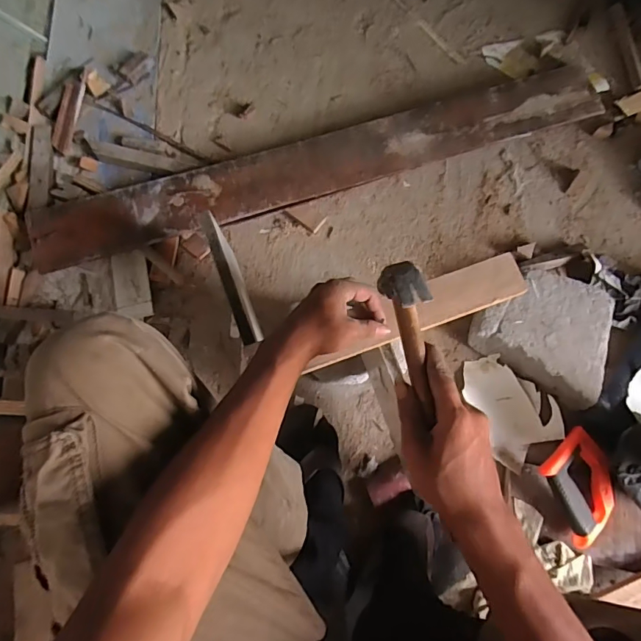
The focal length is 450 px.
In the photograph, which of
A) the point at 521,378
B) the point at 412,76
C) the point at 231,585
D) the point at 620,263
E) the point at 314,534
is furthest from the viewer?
the point at 412,76

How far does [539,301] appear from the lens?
724mm

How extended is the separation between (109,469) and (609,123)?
1018 millimetres

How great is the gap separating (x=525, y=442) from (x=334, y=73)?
2.564 ft

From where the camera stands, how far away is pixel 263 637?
0.351 m

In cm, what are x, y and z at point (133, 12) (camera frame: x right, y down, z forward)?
(-39.7, -65.4, 95.6)

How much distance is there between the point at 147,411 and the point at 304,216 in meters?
0.535

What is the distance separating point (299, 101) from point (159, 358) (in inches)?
28.20

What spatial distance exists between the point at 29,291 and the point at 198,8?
696 mm

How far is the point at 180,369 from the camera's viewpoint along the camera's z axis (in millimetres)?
382

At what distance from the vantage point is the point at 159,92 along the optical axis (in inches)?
35.39

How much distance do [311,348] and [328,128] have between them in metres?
0.609

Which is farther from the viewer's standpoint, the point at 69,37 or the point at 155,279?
the point at 69,37

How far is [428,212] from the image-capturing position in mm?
834

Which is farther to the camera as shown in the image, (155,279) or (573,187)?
(573,187)

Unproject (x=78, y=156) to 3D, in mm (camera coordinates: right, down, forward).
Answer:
(-452, -305, 841)

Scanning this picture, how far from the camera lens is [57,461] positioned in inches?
12.73

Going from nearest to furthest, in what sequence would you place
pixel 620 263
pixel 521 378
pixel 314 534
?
pixel 314 534
pixel 521 378
pixel 620 263

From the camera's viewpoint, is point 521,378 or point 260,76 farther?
point 260,76

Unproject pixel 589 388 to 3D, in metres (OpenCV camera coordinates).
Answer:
(0.408, 0.103, 0.683)

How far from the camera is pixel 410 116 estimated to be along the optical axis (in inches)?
32.92

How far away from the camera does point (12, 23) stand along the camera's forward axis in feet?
2.864

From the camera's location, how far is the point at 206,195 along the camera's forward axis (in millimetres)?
783
